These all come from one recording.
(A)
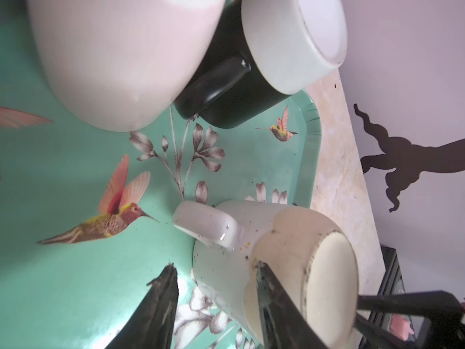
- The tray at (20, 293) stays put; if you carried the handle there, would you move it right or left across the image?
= left
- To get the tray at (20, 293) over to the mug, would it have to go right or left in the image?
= right
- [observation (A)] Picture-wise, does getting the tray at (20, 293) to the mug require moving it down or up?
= up
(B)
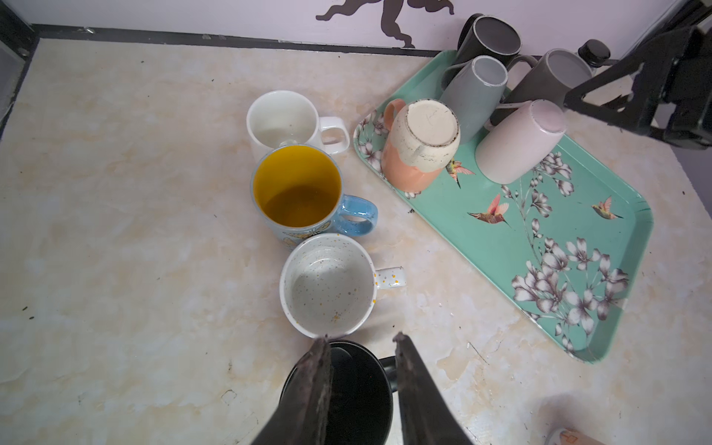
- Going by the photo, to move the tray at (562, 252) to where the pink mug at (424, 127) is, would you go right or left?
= left
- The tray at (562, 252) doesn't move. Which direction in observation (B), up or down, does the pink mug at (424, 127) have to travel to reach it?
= down
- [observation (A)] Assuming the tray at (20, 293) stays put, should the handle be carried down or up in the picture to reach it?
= down
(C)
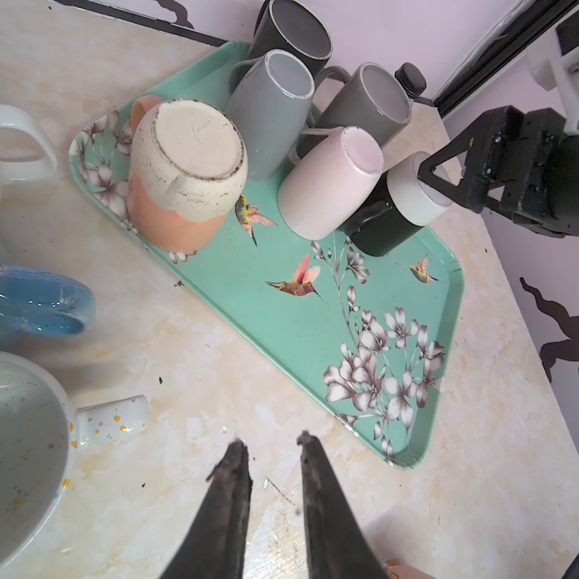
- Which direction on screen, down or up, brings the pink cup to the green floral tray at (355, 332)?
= down
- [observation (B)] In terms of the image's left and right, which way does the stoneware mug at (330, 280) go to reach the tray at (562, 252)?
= right
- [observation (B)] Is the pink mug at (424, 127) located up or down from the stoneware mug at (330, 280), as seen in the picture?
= up
